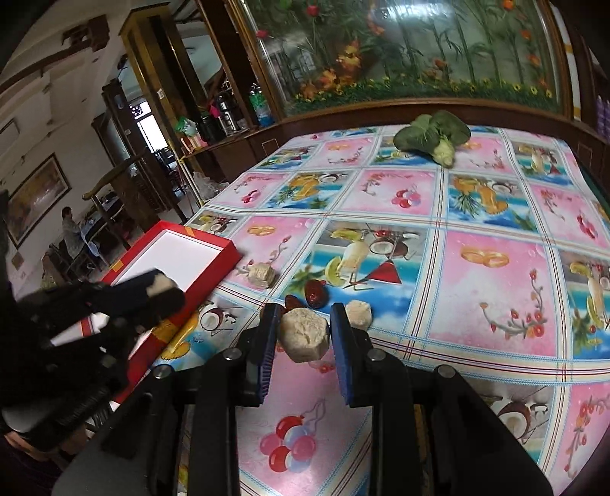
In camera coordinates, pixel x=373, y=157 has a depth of 418 mm.
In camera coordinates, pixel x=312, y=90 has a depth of 1179 mm.
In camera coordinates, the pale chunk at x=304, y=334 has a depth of 107 mm.
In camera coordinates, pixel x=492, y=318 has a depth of 136 mm.
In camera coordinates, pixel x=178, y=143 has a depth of 1838 mm.
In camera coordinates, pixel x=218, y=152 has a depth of 1613 mm.
